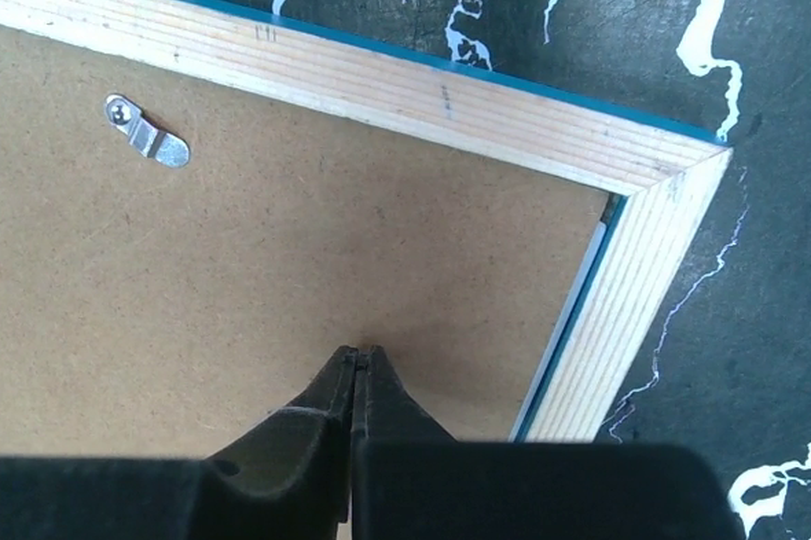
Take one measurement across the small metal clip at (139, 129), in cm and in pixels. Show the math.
Physical span ≈ 2.2 cm
Endpoints: (106, 104), (185, 164)
Span in pixels = √((185 − 106)² + (164 − 104)²) = 99 px
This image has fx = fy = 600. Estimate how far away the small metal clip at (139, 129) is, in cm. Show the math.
Depth = focal length × physical span / span in pixels = 600 × 2.2 / 99 = 13.3 cm
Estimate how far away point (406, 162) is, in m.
0.129
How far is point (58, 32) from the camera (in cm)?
12.7
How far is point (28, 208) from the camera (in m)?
0.152
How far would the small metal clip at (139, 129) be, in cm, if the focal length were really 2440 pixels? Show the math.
Depth = focal length × physical span / span in pixels = 2440 × 2.2 / 99 = 54.2 cm
